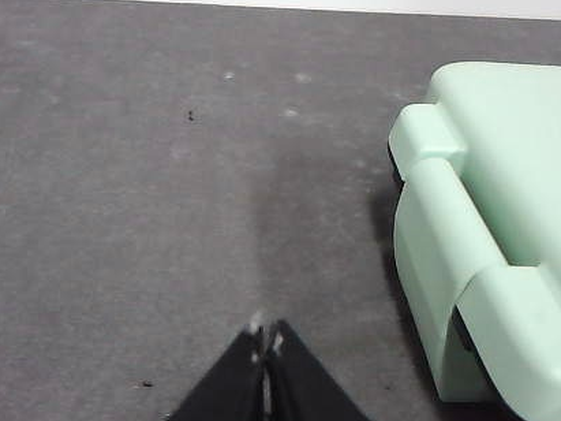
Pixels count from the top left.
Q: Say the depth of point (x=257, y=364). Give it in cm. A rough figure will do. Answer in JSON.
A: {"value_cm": 10}
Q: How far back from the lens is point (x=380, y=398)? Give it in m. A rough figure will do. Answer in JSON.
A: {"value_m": 0.26}
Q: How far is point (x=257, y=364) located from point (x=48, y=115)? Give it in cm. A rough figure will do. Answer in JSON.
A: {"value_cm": 39}
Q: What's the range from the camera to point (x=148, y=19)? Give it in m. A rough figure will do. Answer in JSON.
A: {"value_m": 0.63}
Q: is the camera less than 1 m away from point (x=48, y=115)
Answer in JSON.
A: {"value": true}
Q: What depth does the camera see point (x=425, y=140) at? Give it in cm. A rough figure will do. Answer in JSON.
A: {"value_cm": 28}
